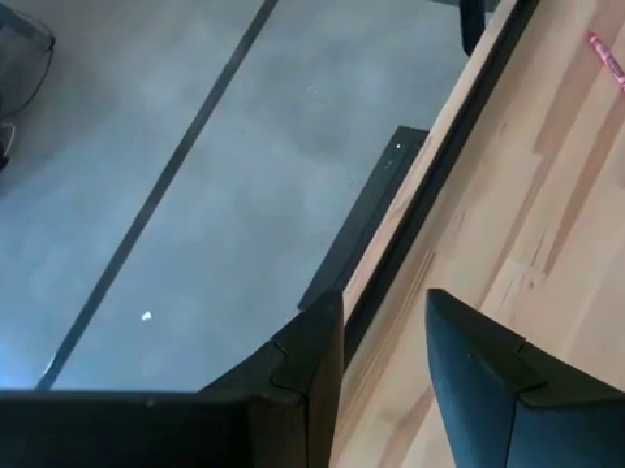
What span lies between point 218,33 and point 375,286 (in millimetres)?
1887

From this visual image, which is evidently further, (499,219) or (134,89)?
(134,89)

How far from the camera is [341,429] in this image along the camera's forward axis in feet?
1.449

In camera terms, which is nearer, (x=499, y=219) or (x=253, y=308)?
(x=499, y=219)

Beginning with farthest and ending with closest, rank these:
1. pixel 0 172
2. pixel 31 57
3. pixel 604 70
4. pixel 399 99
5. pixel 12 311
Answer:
pixel 31 57, pixel 0 172, pixel 12 311, pixel 399 99, pixel 604 70

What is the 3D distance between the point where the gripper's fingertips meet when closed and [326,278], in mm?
766

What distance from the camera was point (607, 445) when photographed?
1.56 inches

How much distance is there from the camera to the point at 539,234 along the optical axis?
0.414 meters

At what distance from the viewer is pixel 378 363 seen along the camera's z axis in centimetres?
44.5

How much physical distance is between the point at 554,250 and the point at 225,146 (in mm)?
1536

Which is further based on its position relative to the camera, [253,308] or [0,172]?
[0,172]

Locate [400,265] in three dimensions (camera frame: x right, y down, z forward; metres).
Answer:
(0.099, 0.036, 0.464)

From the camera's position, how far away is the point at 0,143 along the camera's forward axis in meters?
2.384

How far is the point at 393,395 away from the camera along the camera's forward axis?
430mm

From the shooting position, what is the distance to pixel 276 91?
174.3 centimetres

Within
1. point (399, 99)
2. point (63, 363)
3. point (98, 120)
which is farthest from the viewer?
point (98, 120)

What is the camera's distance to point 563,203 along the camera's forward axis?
41.2 cm

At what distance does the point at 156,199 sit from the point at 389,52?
112.3cm

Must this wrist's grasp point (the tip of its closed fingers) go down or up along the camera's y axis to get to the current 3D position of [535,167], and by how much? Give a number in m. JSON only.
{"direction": "up", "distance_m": 0.092}

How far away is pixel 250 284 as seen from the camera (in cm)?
153.7

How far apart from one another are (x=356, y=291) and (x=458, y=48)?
51.90 inches

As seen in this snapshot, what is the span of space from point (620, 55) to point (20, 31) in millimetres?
2937

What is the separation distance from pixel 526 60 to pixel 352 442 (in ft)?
1.544

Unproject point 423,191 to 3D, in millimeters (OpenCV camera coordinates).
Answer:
(125, -47, 462)

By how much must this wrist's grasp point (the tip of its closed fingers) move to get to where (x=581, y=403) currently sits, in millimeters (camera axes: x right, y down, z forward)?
(10, -1, -64)

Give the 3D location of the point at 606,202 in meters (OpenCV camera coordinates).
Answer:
(0.295, -0.032, 0.396)

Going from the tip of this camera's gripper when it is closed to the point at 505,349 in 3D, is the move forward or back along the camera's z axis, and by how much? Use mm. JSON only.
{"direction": "back", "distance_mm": 40}
